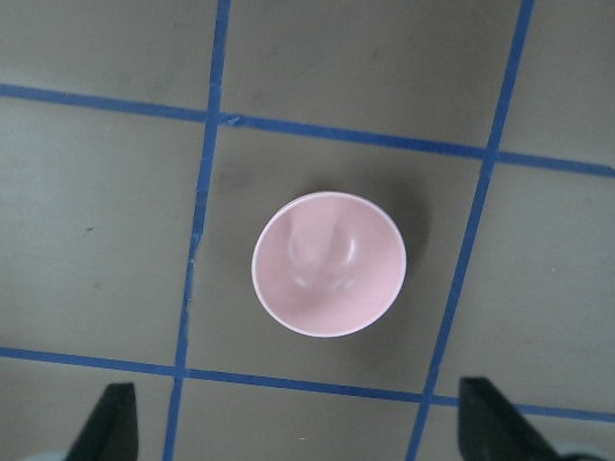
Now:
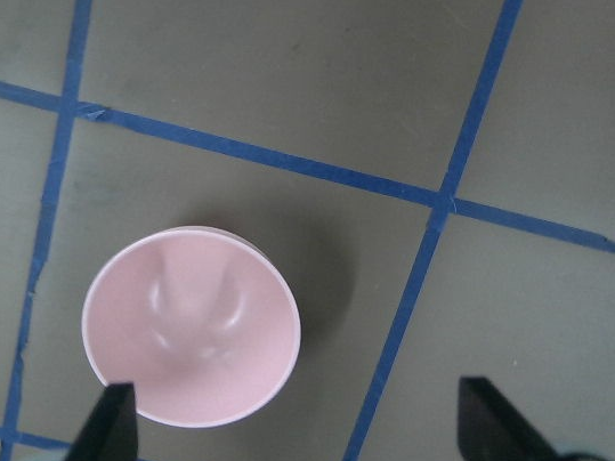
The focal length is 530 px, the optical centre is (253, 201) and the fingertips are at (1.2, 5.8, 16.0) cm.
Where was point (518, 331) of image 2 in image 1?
[553, 245]
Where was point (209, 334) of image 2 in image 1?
[328, 273]
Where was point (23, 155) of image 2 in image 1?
[181, 157]
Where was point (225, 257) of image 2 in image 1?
[337, 213]
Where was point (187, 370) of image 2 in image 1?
[316, 300]
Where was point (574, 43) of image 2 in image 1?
[574, 29]
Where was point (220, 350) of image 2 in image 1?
[339, 283]
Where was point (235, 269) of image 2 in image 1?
[345, 221]
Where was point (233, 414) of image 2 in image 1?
[360, 324]
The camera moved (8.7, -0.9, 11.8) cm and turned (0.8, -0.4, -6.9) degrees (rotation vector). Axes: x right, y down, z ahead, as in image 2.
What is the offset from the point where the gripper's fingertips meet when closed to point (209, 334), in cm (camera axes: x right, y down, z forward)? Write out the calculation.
Match in image 1: (328, 273)
Lens distortion: small
Corrected for the turn = (328, 273) rotated by (-0.8, 0.4, 6.9) degrees = (322, 289)
Disparity in x = 322 - 209 = 113 px
Pixels from centre = 322 - 253 = 69 px
Depth = (focal length × move right - pixels from centre × move ahead) / disparity = (530 × 8.7 - 69 × 11.8) / 113 = (4611 - 814.2) / 113 = 3796.8 / 113 = 33.6 cm
Right of the camera = (x - centre x) × depth / focal length = (209 - 253) × 33.6 / 530 = -2.8 cm
Down from the camera = (y - centre y) × depth / focal length = (334 - 201) × 33.6 / 530 = 8.4 cm
From the fingertips = (right, down, depth) - fingertips = (-2.8, 8.4, 33.6) - (1.2, 5.8, 16.0) = (-4.0, 2.6, 17.6) cm
Between the fingers? no
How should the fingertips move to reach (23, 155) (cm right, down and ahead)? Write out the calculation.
Match in image 1: (181, 157)
Lens distortion: small
Corrected for the turn = (181, 157) rotated by (-0.8, 0.4, 6.9) degrees = (190, 156)
Disparity in x = 190 - 23 = 167 px
Pixels from centre = 190 - 253 = -63 px
Depth = (focal length × move right - pixels from centre × move ahead) / disparity = (530 × 8.7 - (-63) × 11.8) / 167 = (4611 - (-743.4)) / 167 = 5354.4 / 167 = 32.1 cm
Right of the camera = (x - centre x) × depth / focal length = (23 - 253) × 32.1 / 530 = -13.9 cm
Down from the camera = (y - centre y) × depth / focal length = (155 - 201) × 32.1 / 530 = -2.8 cm
From the fingertips = (right, down, depth) - fingertips = (-13.9, -2.8, 32.1) - (1.2, 5.8, 16.0) = (-15.1, -8.6, 16.1) cm
Between the fingers? no
